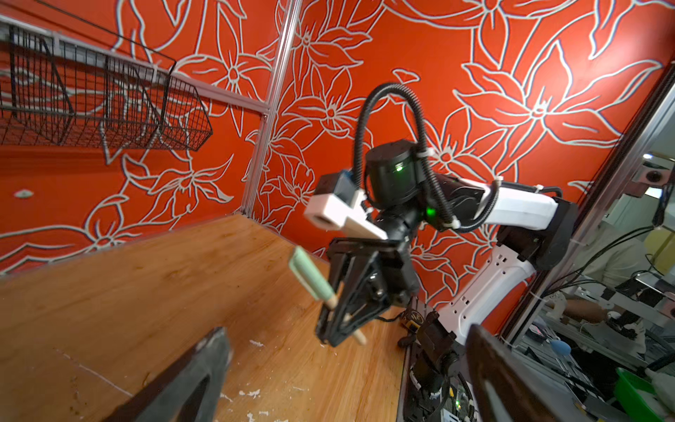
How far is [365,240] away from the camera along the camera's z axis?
270mm

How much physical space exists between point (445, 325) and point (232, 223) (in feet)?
2.339

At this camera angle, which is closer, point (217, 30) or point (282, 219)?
point (217, 30)

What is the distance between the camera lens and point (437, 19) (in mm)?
658

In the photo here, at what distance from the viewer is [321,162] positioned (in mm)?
862

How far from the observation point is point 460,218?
0.326 metres

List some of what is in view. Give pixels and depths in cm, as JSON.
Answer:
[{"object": "thin tan pen", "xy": [330, 300], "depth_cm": 22.8}]

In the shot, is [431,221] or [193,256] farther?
[193,256]

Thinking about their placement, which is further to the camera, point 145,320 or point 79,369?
point 145,320

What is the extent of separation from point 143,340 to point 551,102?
101.3 cm

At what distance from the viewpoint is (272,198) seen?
96.0cm

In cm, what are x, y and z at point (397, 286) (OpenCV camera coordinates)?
(6.2, 8.5, 26.2)

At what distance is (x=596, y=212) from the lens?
58.8cm

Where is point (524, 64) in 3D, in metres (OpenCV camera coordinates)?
(0.473, -0.338, 0.612)

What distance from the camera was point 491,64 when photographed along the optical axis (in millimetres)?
635

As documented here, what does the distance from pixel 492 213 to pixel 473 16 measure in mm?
583

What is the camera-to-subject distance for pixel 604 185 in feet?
1.898

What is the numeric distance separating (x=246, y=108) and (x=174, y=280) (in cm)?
52.4
